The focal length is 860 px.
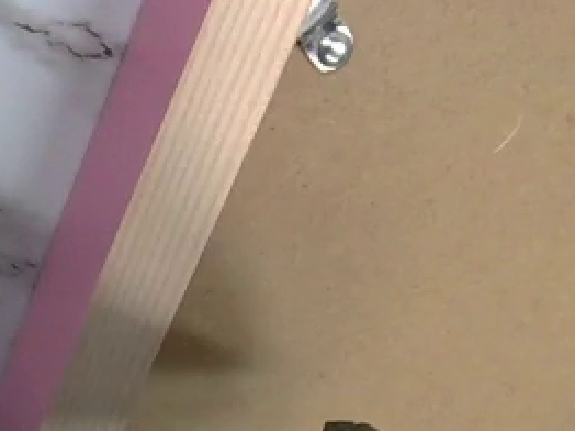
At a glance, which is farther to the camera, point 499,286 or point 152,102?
point 499,286

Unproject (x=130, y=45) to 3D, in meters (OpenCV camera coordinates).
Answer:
(-0.024, -0.026, 0.133)

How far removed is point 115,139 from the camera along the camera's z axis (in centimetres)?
13.0

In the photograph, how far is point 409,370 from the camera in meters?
0.183

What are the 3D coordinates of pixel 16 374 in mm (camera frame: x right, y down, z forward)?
(-45, 26, 138)

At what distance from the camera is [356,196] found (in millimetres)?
157

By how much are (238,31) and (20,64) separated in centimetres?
3.2

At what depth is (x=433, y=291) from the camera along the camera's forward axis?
0.581 feet

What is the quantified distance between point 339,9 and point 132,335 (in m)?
0.059

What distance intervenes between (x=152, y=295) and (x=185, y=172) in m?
0.020

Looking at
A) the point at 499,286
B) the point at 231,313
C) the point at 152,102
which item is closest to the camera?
the point at 152,102

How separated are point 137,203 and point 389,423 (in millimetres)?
90

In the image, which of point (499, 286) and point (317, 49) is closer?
point (317, 49)

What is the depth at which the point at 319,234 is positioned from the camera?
0.156 metres

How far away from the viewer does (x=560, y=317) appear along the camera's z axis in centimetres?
20.2

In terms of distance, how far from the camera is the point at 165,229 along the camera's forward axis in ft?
0.419

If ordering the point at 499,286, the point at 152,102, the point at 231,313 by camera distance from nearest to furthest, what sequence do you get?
the point at 152,102
the point at 231,313
the point at 499,286

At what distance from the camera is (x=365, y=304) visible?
169mm

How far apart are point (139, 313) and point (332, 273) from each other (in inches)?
1.71

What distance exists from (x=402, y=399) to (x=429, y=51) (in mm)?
74

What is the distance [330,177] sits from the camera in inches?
5.98

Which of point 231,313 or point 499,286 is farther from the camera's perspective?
point 499,286

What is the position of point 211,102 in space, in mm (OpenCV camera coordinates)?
(-11, -16, 124)
